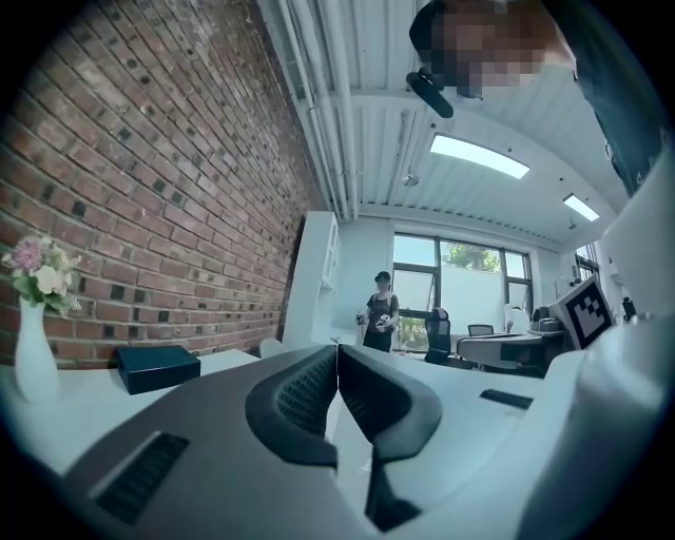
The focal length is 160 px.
**Question:** Distance, the surface at (407,316) to the surface at (331,140), in meters? Use a full sentence.
**Answer:** Going straight from the surface at (407,316) to the surface at (331,140) covers 3.0 meters.

**Question:** Distance, the surface at (428,253) to the surface at (419,315), in meters? Use a full sentence.
**Answer:** Going straight from the surface at (428,253) to the surface at (419,315) covers 1.2 meters.

**Question:** Distance, the surface at (250,208) to the surface at (396,190), in meters? Use a full sentence.
**Answer:** Going straight from the surface at (250,208) to the surface at (396,190) covers 2.3 meters.

**Question:** Depth to the surface at (331,140), please. Answer in meters. Use a full sentence.
**Answer:** The z-distance from the camera to the surface at (331,140) is 1.3 meters.

**Question:** Estimate the distance from the camera to the surface at (419,315). Answer in meters. Use a full sentence.
**Answer:** The z-distance from the camera to the surface at (419,315) is 2.8 meters.

